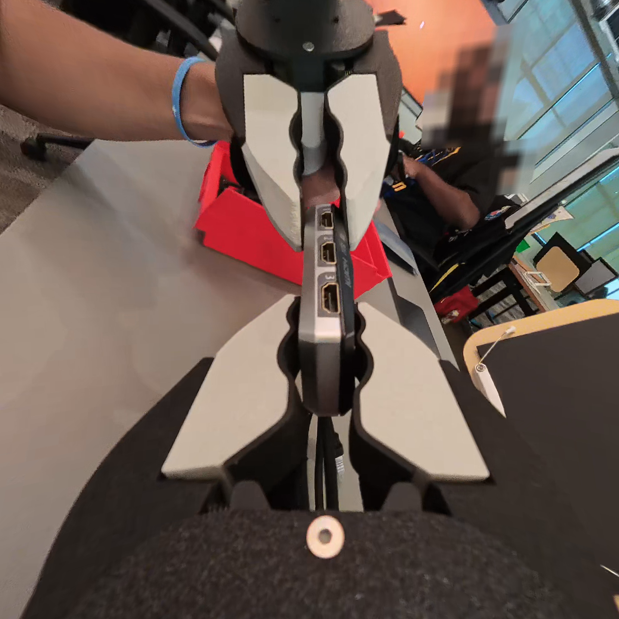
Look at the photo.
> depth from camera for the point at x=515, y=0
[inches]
158.2
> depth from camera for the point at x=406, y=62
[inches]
128.0
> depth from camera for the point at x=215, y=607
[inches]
1.6
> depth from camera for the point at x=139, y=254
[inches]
14.5
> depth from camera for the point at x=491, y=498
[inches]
2.1
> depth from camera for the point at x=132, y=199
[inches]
16.4
